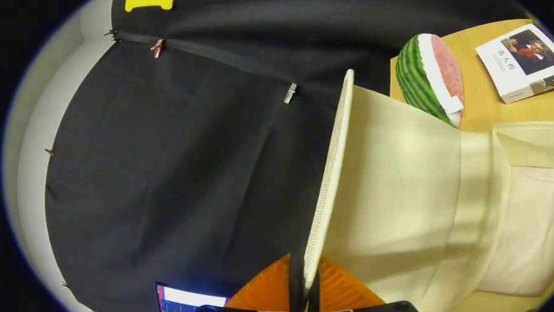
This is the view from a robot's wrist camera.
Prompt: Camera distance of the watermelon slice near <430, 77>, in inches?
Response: It's 12.6 in away.

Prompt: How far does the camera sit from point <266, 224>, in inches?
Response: Point <266, 224> sits about 32.9 in away.

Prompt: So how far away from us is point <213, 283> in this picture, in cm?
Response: 73.7 cm from the camera.

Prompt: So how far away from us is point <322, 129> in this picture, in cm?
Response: 97.2 cm from the camera.

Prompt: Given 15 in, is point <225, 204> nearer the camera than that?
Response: no

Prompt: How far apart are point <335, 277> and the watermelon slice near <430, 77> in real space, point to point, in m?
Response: Close to 0.459 m.

